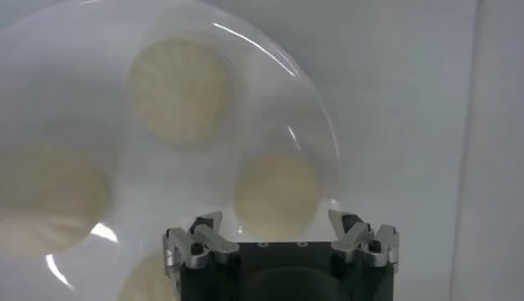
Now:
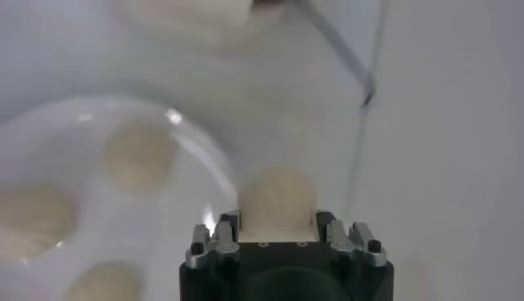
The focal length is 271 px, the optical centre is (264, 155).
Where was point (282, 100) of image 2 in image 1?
out of view
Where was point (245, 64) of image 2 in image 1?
out of view
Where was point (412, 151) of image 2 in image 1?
out of view
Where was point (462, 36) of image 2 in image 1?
out of view
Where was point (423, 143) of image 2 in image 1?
out of view
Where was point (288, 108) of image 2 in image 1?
out of view
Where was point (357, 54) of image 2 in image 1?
out of view
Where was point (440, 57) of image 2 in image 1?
out of view
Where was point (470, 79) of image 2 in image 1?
out of view
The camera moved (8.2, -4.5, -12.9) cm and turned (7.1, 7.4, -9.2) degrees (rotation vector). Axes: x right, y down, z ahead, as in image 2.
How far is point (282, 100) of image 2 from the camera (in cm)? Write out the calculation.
Match in image 1: out of view, so can't triangulate
Depth ≈ 44.9 cm
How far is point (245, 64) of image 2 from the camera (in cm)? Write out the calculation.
Match in image 1: out of view, so can't triangulate
Depth ≈ 42.3 cm
